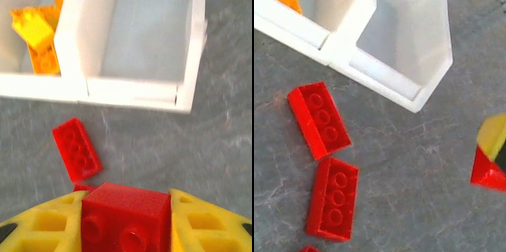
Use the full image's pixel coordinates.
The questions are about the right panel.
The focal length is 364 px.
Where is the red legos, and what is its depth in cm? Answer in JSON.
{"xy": [334, 198], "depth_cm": 30.3}
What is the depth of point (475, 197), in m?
0.465
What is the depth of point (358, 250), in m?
0.319
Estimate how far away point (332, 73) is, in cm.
37.5
